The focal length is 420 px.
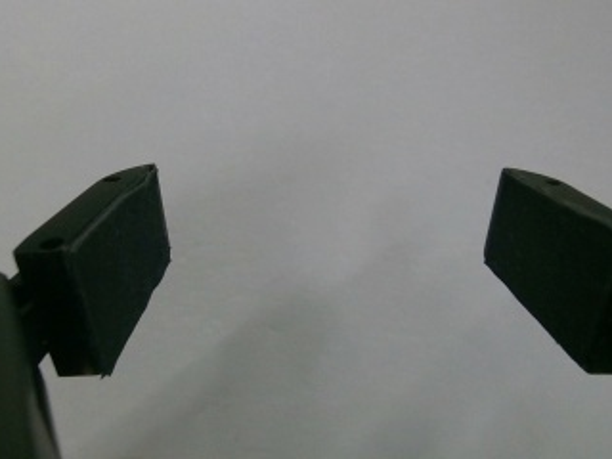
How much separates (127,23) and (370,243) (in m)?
0.18

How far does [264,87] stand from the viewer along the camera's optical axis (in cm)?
19.4

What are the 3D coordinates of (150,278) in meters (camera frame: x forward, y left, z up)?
(0.092, 0.035, -0.011)

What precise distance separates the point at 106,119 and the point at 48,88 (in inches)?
1.50

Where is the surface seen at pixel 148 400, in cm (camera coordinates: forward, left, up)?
(12.2, 4.7, -5.1)

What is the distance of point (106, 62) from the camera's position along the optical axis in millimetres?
203

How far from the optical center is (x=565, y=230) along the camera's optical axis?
78 millimetres

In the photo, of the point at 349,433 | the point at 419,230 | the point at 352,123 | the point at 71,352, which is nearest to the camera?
the point at 71,352

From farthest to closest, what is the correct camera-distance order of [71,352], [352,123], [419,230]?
[352,123] > [419,230] > [71,352]

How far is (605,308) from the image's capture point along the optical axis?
7.1 cm

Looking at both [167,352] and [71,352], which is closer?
[71,352]

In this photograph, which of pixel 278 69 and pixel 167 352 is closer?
pixel 167 352

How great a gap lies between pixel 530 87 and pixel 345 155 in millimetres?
99

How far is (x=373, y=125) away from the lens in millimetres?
181

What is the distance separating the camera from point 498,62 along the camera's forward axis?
203mm

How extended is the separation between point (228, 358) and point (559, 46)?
218 mm

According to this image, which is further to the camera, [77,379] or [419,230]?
[419,230]

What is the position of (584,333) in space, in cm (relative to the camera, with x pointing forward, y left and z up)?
(7.6, -5.1, -1.9)

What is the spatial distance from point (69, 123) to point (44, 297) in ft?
0.46

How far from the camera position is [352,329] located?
134 millimetres

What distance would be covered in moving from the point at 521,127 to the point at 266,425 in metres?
0.16

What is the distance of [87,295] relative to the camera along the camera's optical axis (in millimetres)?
70

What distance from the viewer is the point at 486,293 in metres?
0.14
